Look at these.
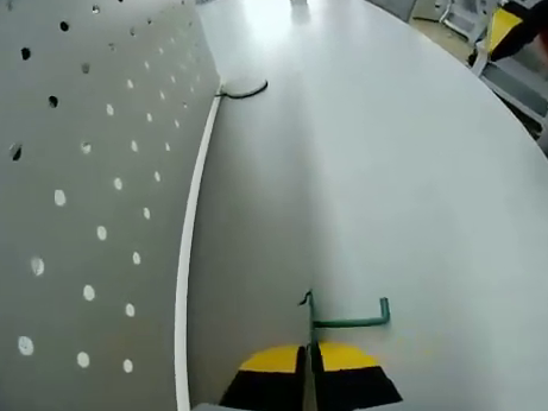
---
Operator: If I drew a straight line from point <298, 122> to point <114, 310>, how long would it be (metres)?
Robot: Approximately 0.199 metres.
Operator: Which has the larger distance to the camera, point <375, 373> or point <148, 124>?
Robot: Point <148, 124>, it's more distant.
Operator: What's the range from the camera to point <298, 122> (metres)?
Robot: The camera is 0.218 metres from point <298, 122>.
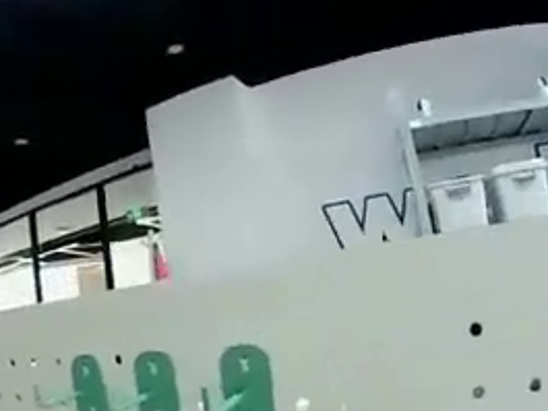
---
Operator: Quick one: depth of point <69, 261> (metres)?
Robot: 3.974 metres from the camera.
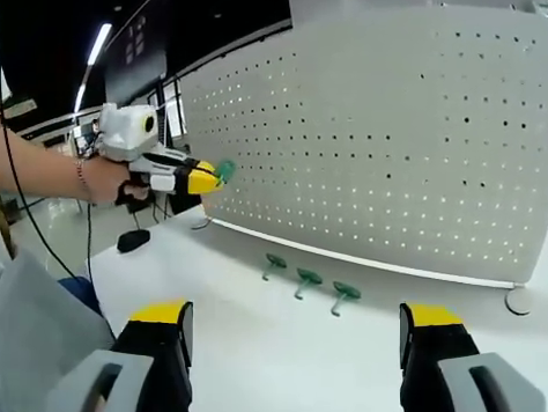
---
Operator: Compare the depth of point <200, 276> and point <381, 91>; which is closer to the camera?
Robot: It looks like point <381, 91> is nearer.
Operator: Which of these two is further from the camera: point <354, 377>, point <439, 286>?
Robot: Looks like point <439, 286>.
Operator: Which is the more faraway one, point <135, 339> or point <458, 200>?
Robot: The farther one is point <458, 200>.
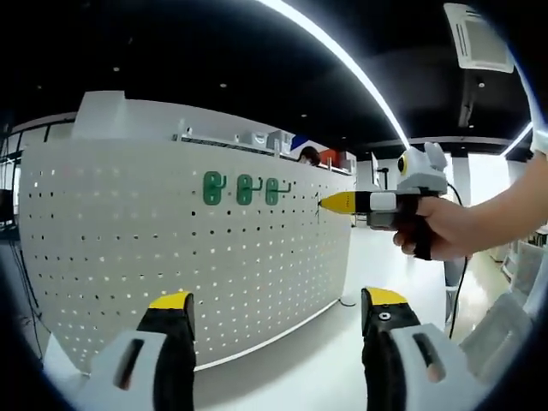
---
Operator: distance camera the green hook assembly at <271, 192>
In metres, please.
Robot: 0.295 metres.
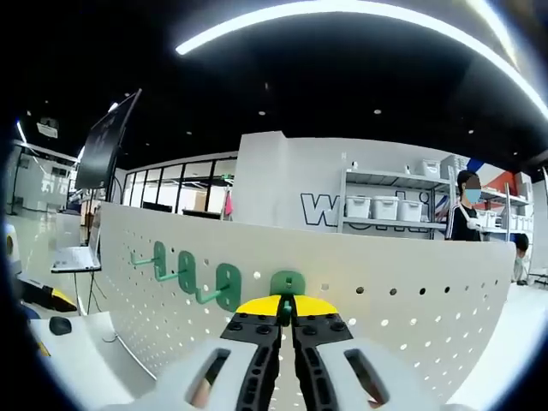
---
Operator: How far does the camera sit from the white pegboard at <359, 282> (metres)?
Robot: Approximately 0.111 metres.
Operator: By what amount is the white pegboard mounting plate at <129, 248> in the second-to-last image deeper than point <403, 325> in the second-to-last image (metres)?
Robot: 0.103 metres farther.
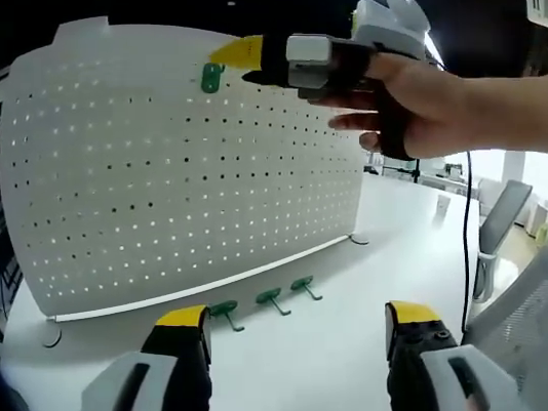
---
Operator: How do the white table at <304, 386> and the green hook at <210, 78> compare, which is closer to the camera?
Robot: Closer: the white table
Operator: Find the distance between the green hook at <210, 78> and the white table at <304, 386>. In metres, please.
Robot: That's roughly 0.382 metres.
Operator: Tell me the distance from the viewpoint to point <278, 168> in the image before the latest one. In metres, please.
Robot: Maybe 2.711 metres.
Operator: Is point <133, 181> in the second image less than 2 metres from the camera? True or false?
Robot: False
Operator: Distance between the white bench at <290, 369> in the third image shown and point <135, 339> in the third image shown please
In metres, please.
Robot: I'd say 0.211 metres.
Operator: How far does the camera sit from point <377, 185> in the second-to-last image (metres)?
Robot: I'd estimate 2.345 metres.
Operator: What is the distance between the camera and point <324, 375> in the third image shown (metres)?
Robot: Looks like 0.210 metres.
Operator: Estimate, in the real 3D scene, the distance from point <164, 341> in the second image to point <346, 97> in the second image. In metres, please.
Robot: ~2.751 metres
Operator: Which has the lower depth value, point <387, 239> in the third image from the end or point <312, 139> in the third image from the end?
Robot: Point <387, 239> in the third image from the end is nearer.
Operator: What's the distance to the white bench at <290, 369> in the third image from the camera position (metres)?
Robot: It's about 0.225 metres away.
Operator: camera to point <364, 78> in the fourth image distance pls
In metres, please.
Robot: 1.639 metres or so.
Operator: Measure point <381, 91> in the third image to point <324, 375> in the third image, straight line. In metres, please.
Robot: Estimated: 0.337 metres.
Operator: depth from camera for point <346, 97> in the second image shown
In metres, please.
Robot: About 2.791 metres.
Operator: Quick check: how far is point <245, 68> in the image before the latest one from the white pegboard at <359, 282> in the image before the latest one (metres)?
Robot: It comes to 2.388 metres.
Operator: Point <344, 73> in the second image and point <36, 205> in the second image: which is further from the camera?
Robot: Point <36, 205> in the second image, by depth.
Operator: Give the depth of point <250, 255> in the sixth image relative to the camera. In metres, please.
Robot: Depth: 0.367 metres.
